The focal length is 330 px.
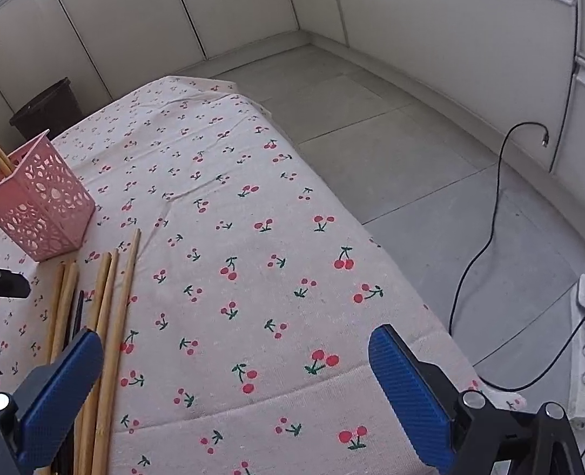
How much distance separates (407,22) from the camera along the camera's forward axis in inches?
23.66

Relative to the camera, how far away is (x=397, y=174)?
0.63 m

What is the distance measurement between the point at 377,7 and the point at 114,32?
0.89 metres

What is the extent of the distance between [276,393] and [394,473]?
7.4cm

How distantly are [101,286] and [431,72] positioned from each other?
0.74 metres

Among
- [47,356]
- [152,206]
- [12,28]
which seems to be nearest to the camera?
[47,356]

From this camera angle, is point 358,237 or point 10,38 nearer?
point 358,237

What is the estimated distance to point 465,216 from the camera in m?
0.53

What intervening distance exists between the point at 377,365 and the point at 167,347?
135mm

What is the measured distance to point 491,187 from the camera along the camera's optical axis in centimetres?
55.5

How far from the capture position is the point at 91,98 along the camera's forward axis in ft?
3.38

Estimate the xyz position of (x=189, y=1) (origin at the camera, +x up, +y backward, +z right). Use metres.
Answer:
(0.857, -0.936, -0.331)

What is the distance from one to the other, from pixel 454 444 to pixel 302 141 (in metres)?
0.75

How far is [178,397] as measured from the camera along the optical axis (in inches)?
6.41

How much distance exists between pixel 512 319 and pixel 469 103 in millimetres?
424

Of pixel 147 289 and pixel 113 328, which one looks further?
pixel 147 289

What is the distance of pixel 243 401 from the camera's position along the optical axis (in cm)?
15.7

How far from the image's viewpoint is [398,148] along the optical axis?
2.223 feet

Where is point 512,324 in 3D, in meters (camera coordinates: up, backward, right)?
(-0.119, -0.388, 0.320)

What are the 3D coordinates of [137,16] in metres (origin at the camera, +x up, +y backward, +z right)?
(0.798, -0.898, -0.513)

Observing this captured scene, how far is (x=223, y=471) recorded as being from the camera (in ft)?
0.43

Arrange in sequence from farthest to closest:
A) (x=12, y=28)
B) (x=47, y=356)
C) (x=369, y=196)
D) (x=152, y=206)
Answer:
(x=12, y=28) → (x=369, y=196) → (x=152, y=206) → (x=47, y=356)
